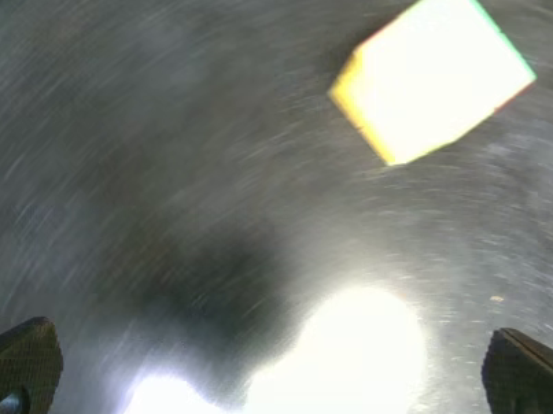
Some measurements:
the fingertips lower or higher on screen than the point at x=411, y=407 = Higher
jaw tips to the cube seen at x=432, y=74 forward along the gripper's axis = 12.2 centimeters
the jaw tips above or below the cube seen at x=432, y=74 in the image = Below
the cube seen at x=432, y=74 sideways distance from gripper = Right 6.6 centimeters
